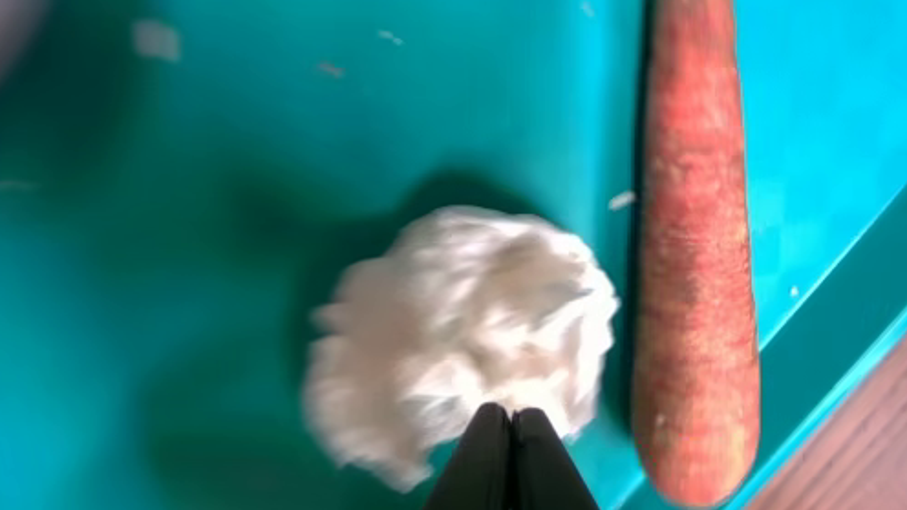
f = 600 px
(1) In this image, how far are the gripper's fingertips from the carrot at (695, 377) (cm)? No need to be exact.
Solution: ~5 cm
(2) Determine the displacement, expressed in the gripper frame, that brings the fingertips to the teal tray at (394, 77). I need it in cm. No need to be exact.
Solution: left 2 cm, then up 5 cm, then forward 4 cm
